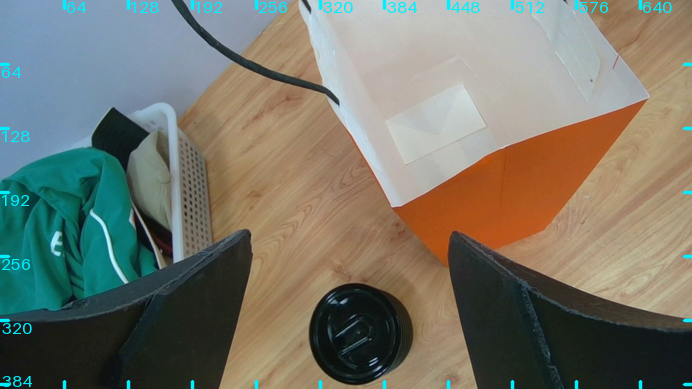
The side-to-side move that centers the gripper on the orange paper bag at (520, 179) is 3.6 in to the right.
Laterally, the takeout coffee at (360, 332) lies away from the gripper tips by 0.4 in to the right.
